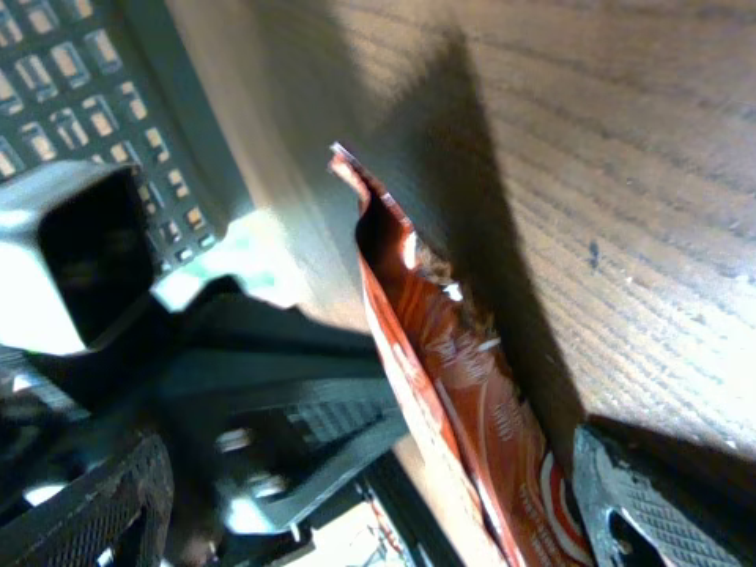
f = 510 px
In the gripper frame, how far must I translate up or down so I'm aligned with the packet (cm)? Answer: up by 0.7
Is the target, the packet, left or right of where the fingers are? Answer: right
Quick check: fingertips to the packet, along the approach axis, how far (cm)? Just the number. Answer: 0.6
